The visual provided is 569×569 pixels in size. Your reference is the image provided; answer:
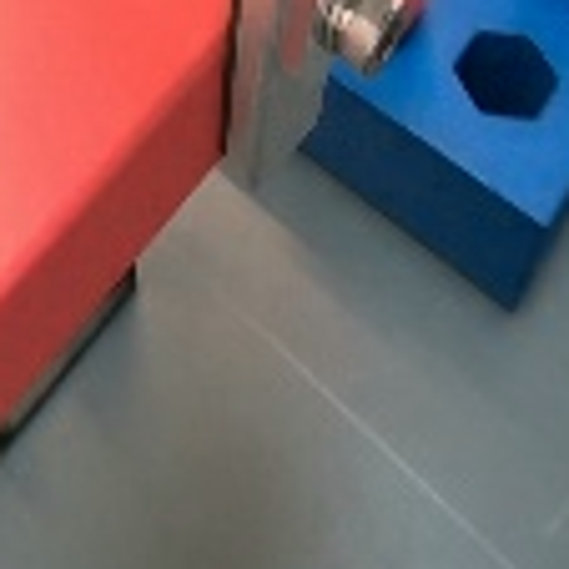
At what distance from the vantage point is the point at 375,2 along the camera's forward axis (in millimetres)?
109

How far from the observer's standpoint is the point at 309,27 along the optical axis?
0.114 m

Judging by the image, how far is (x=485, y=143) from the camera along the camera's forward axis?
348mm

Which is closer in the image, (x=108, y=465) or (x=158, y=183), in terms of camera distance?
(x=158, y=183)

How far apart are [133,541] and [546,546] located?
0.523ft

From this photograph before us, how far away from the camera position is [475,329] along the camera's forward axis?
36.9cm

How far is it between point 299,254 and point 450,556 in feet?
0.387

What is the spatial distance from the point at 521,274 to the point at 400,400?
0.211 feet

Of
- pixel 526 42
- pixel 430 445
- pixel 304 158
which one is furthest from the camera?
pixel 304 158

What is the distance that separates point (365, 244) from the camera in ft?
1.266

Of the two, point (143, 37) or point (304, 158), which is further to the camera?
point (304, 158)

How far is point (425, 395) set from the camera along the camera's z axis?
1.162ft

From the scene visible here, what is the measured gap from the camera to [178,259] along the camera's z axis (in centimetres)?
37.7

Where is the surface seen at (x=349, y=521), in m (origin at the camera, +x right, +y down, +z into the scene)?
(0.024, 0.070, 0.329)

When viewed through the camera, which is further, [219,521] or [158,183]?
[219,521]

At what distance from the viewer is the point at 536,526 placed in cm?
33.4

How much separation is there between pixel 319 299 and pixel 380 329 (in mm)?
28

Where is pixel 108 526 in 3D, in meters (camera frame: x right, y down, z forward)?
(-0.072, 0.074, 0.321)

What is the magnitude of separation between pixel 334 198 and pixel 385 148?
0.129 feet

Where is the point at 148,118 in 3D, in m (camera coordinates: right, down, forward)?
(-0.019, -0.018, 0.111)

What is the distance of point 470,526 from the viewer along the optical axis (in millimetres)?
332

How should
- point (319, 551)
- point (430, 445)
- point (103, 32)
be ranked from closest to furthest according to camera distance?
point (103, 32)
point (319, 551)
point (430, 445)

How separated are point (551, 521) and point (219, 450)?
0.130 meters
